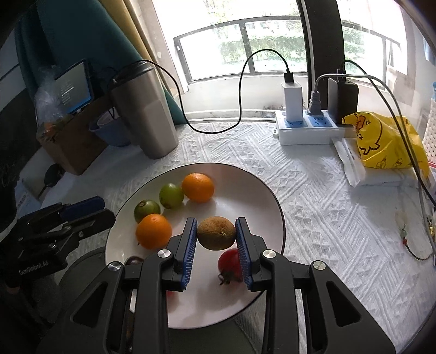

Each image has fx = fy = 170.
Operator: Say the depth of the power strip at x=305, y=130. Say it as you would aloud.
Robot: twenty-one centimetres
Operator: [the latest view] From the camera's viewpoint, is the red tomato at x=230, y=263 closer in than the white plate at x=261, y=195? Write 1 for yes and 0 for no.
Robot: 1
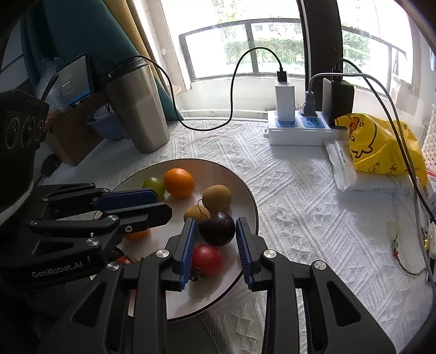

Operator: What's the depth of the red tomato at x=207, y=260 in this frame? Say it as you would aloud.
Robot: ten centimetres
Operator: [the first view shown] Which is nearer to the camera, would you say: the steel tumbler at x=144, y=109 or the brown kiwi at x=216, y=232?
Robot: the brown kiwi
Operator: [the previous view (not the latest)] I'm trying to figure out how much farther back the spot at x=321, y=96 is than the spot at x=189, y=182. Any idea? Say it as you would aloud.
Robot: four centimetres
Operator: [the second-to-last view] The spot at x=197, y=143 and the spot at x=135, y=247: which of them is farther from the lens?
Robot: the spot at x=197, y=143
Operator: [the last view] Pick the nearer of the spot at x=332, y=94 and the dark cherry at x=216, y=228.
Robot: the dark cherry at x=216, y=228
